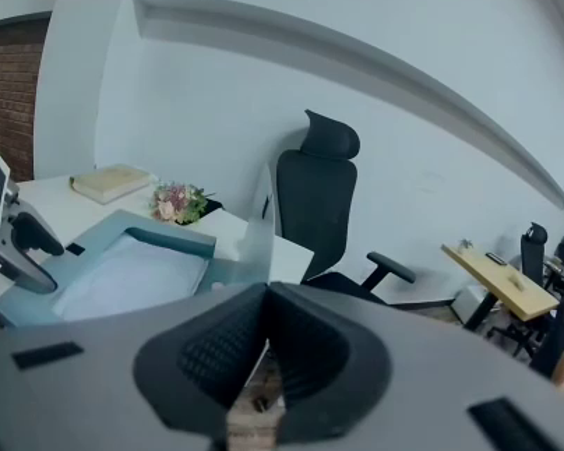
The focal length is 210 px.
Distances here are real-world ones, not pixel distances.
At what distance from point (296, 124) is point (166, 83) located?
2.027 ft

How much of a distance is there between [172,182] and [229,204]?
1.600 ft

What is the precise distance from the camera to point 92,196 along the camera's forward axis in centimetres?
46.3

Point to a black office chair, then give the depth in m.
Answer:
(323, 200), 0.862 m

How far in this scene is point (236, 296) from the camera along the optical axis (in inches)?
3.79

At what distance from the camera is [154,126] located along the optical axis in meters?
0.770

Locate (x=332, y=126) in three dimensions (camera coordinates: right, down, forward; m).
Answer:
(0.211, -0.388, 0.766)

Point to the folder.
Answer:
[129, 271]

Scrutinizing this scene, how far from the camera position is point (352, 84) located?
0.804 metres

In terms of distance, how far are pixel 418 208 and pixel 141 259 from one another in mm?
1415

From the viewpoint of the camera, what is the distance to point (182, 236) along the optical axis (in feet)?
1.385

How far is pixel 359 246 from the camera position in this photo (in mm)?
1277

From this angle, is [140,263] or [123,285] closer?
[123,285]

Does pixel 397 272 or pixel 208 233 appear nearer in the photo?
pixel 208 233

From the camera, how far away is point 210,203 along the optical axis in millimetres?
670

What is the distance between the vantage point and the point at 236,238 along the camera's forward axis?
1.896ft

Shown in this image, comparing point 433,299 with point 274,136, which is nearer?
point 274,136

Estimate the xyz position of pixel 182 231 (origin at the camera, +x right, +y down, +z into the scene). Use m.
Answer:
(-0.215, 0.018, 0.433)

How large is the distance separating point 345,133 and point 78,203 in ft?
3.235
